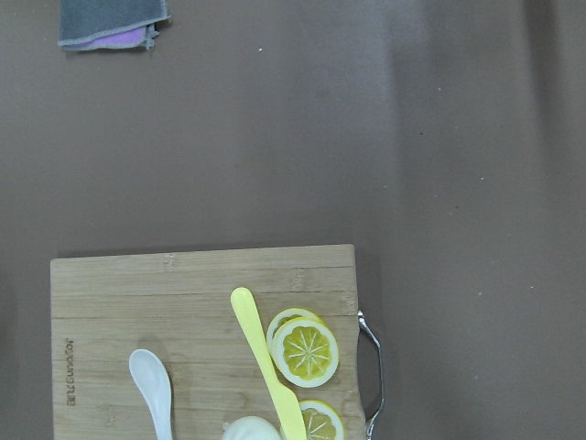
Which is the closer of the two, the surface at (x=229, y=30) or the surface at (x=495, y=78)?
Options: the surface at (x=229, y=30) | the surface at (x=495, y=78)
the surface at (x=495, y=78)
